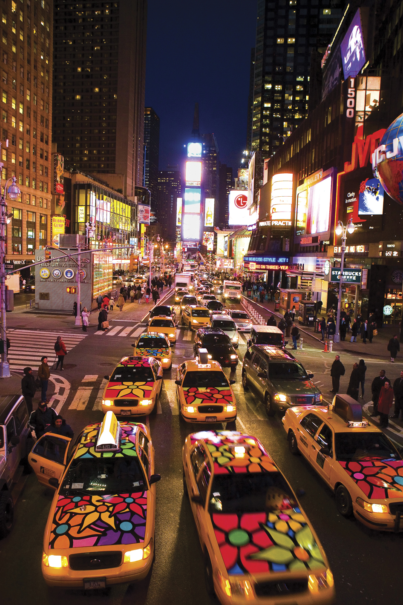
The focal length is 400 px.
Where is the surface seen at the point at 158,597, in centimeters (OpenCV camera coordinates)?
(-57, 389, 529)

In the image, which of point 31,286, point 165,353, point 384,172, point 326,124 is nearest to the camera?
point 384,172

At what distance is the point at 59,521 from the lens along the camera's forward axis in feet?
18.4

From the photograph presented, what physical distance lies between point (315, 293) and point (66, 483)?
39.2 meters

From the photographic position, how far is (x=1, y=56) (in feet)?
203

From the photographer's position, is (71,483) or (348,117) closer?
(71,483)

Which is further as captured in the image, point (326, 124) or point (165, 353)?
point (326, 124)

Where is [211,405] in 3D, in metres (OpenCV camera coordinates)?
(0.26, 2.75, 10.79)

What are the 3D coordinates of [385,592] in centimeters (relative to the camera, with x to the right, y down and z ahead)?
(252, 397, 547)

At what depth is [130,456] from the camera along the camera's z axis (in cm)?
673

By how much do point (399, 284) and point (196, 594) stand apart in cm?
3070

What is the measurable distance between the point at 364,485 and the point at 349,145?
3714cm

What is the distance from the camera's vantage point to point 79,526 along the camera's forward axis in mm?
5495

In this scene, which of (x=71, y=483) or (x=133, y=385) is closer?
(x=71, y=483)

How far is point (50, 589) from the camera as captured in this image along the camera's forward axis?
5441 mm

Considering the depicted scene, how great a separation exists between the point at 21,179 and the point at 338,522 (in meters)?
72.5

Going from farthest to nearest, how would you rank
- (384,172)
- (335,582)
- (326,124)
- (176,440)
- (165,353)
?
(326,124) → (165,353) → (384,172) → (176,440) → (335,582)

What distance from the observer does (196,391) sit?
11550 millimetres

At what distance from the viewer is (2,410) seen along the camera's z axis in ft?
26.4

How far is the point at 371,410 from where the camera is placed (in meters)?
13.6

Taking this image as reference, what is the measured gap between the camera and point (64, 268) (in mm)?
33561

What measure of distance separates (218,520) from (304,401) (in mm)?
6854

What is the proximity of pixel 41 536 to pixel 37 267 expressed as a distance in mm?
31044
